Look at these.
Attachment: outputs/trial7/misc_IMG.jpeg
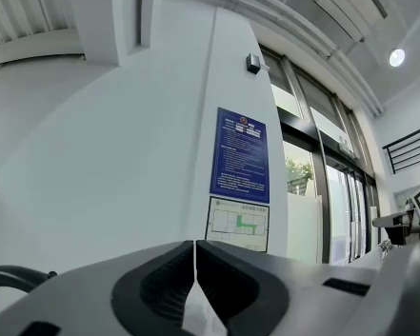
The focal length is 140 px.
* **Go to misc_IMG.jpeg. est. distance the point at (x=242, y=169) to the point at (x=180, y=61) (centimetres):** 76.7
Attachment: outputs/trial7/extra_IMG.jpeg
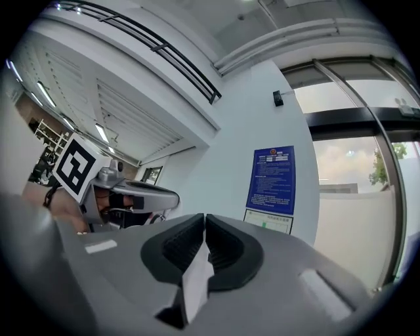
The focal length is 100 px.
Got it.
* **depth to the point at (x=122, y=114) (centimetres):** 139.5
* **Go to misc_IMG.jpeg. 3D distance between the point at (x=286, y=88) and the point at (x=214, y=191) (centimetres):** 227.0
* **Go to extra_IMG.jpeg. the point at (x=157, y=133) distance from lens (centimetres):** 186.4
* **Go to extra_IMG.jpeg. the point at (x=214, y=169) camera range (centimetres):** 101.3
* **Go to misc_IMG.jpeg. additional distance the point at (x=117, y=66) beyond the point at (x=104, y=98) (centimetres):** 8.3
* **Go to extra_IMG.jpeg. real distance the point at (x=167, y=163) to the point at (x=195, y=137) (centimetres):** 129.0
